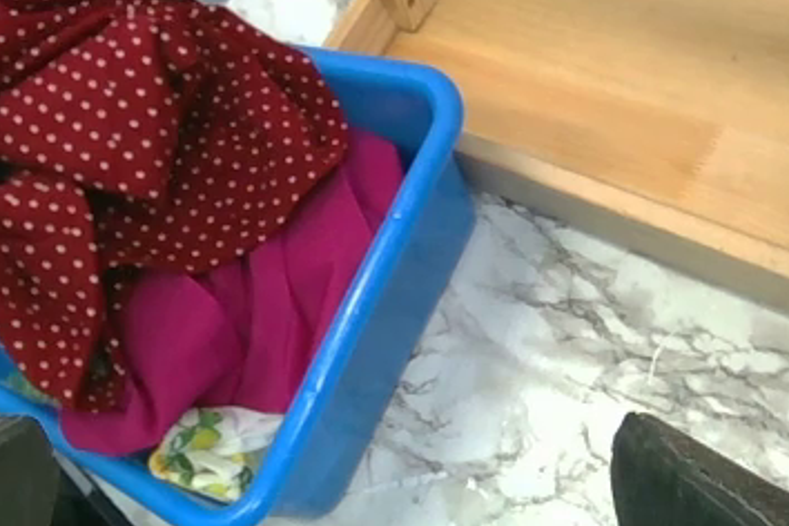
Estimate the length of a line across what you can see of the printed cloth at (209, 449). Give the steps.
True size ≈ 5.5 cm
Edges: (190, 491), (229, 409)
Size in the image = √((229 - 190)² + (491 - 409)²) = 91 px
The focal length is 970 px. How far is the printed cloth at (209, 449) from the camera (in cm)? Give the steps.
Depth = focal length × true size / size in the image = 970 × 5.5 / 91 = 58.6 cm
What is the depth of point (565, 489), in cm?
58.1
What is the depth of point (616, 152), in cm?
64.4
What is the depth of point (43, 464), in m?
0.147
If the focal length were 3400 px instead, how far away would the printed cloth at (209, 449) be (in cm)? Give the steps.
Depth = focal length × true size / size in the image = 3400 × 5.5 / 91 = 205.5 cm
